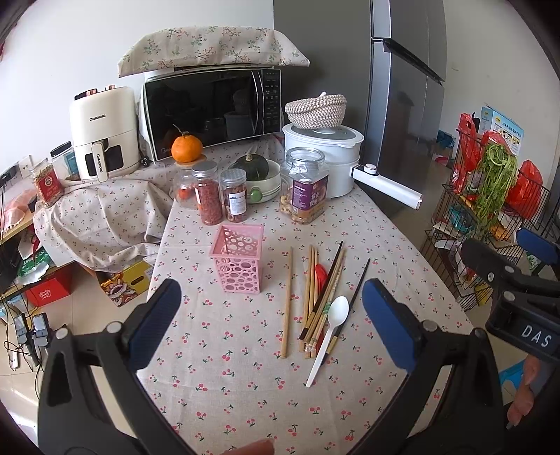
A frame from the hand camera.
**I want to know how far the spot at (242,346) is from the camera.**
about 0.283 meters

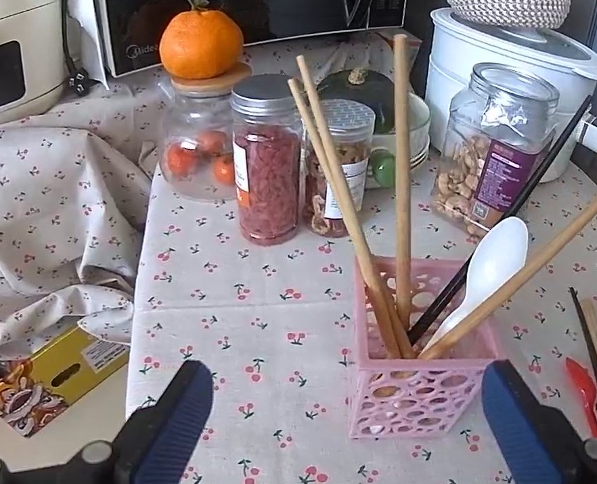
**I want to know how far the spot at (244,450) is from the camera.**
about 0.247 meters

